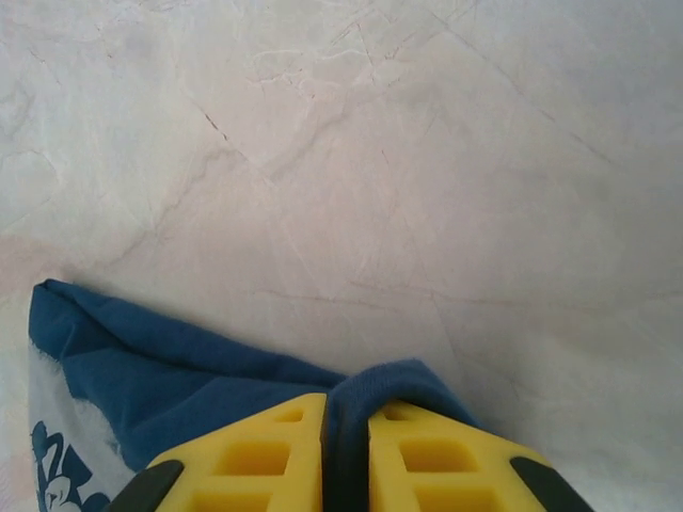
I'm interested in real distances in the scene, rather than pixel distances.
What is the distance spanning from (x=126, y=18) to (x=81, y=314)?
15.7 centimetres

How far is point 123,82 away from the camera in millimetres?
213

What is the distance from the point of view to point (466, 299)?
120 millimetres

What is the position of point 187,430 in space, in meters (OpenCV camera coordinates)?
(-0.061, 0.070, 0.170)

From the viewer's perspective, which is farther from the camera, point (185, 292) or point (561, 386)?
point (185, 292)

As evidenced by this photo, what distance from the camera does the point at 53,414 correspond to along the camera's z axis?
23.6 centimetres

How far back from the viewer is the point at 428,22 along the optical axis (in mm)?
117

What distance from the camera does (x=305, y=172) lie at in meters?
0.149

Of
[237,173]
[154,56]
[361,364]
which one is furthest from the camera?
[154,56]

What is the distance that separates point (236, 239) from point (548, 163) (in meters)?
0.119

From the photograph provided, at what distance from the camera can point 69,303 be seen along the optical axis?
0.242m

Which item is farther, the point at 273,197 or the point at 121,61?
the point at 121,61

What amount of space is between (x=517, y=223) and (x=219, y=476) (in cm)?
9.1

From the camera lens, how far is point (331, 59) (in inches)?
5.43

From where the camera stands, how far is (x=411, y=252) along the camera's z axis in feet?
0.423

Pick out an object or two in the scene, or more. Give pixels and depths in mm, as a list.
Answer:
- t-shirt (160, 373): 190 mm

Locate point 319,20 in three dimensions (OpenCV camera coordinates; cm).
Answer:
(-0.6, -7.9, 13.9)

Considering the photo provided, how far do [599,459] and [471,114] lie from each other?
0.095 metres
